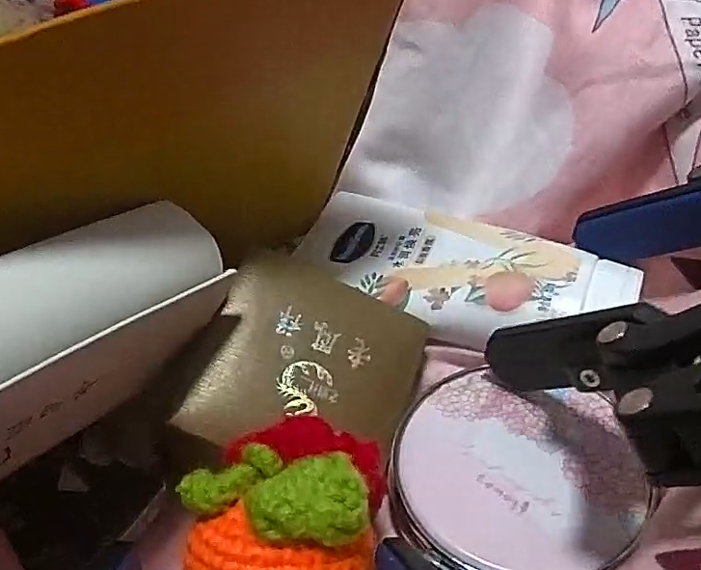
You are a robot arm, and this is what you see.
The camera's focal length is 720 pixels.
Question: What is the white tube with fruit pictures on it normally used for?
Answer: A tube like this normally holds cream or lotion to be squeezed out and rubbed on the skin.

Question: Is it the point seen at (x=308, y=358) or the crocheted orange fruit seen at (x=279, y=561) that's closer to the camera? Return JSON.
Answer: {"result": "crocheted orange fruit"}

Question: Does the camera see the point seen at (x=28, y=154) at a greater distance than the surface at (x=172, y=533)? Return JSON.
Answer: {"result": false}

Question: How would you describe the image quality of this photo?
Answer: The photo is somewhat soft and grainy, with dark shadows at the lower left and fine print that is hard to read.

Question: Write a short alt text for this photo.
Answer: A gripper reaches over a cluttered pink floral cloth holding a gold box, a white tube, a round pink case and an orange and green crocheted item.

Question: Distance from camera to the dark packet seen at (x=75, y=512): does it exceed 10 centimeters? Return JSON.
Answer: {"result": true}

